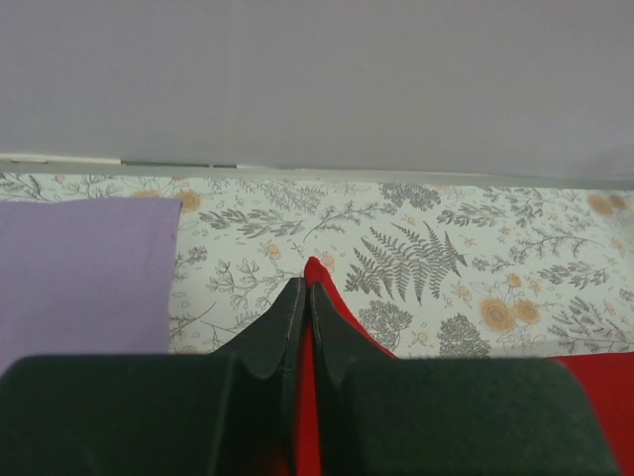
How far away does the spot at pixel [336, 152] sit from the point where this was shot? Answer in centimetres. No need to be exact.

~48 cm

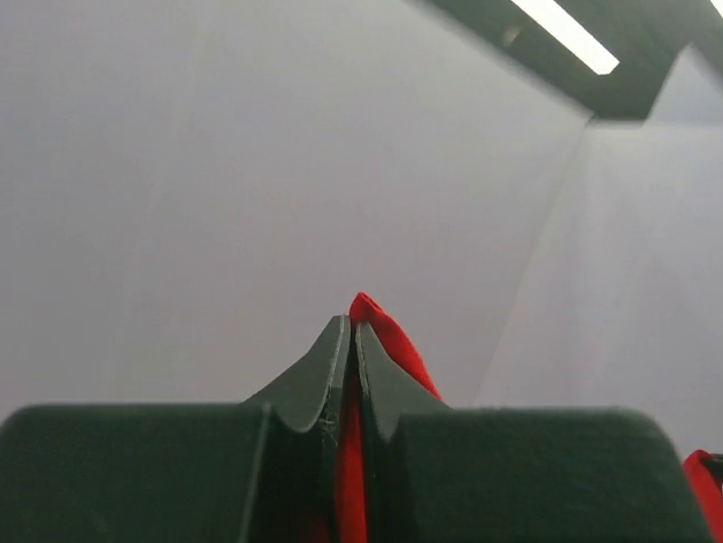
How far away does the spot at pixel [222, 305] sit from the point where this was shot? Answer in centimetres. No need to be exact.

~74 cm

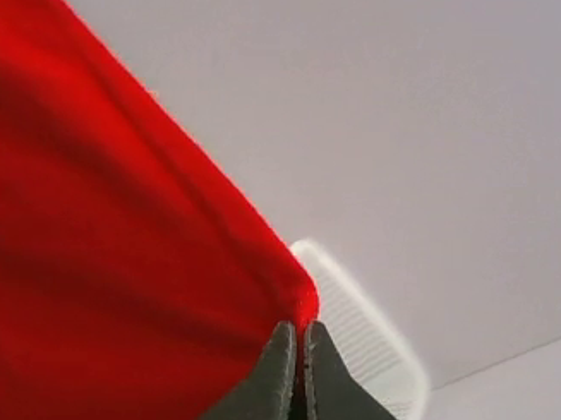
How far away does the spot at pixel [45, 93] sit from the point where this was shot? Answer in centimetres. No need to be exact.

~22 cm

